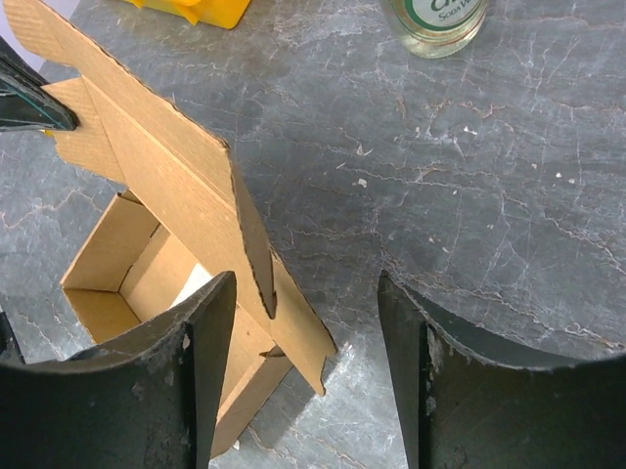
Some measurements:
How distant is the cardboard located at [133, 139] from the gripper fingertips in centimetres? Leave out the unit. 13.3
